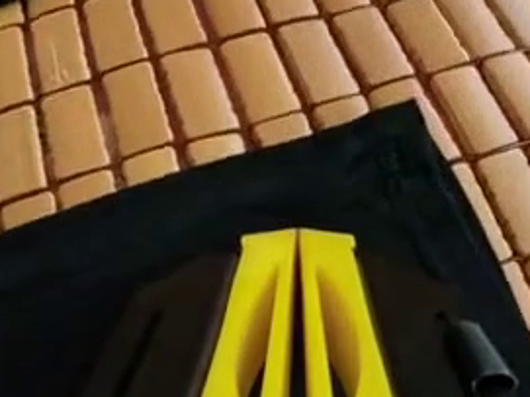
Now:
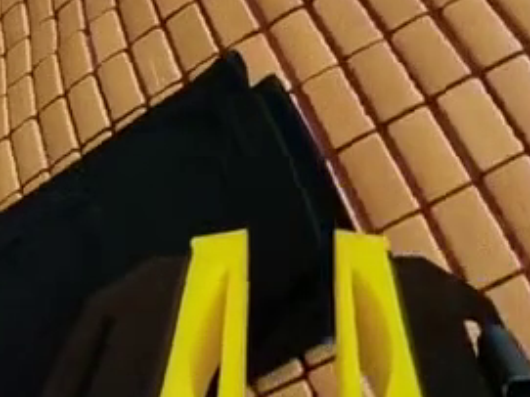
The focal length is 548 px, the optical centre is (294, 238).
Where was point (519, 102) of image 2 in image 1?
[510, 201]
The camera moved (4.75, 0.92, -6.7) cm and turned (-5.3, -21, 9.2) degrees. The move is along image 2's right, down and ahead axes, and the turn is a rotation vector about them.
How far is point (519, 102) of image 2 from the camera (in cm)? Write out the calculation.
Same point in image 1: (510, 201)
Lens distortion: too large to triangulate
Depth: about 22.5 cm
